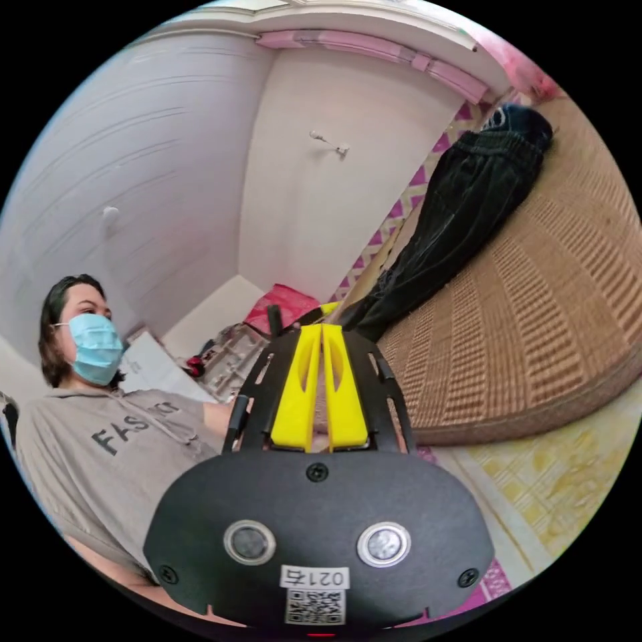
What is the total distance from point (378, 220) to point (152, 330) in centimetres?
454.2

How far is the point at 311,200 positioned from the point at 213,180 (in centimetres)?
160.7

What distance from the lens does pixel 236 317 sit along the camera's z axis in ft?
13.411

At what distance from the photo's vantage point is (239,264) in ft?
13.921

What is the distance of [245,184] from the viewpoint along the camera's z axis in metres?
2.612

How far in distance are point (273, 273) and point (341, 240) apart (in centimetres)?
183.3

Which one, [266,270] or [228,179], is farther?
[266,270]

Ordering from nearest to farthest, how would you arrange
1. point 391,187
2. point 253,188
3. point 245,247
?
point 391,187
point 253,188
point 245,247

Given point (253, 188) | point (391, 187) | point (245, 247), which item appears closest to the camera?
point (391, 187)

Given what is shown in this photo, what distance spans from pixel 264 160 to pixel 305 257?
70.83 inches

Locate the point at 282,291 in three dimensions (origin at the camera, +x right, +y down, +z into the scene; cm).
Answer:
(-90.5, -79.3, 407.3)

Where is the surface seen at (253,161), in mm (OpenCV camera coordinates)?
(-1122, -2650, 2243)

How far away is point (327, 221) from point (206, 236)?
2.225m

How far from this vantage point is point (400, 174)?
1701mm

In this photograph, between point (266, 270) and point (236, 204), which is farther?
point (266, 270)

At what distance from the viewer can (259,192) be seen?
8.673 ft

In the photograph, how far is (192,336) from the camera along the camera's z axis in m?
3.578

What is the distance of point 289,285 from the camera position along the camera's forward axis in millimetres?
3979

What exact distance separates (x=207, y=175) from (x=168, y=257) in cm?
146.0

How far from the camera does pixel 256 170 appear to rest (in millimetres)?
2343

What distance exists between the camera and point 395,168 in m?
1.666

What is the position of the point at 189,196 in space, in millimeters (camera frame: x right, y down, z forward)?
(-1993, -1933, 2011)

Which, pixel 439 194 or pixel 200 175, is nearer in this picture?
pixel 439 194
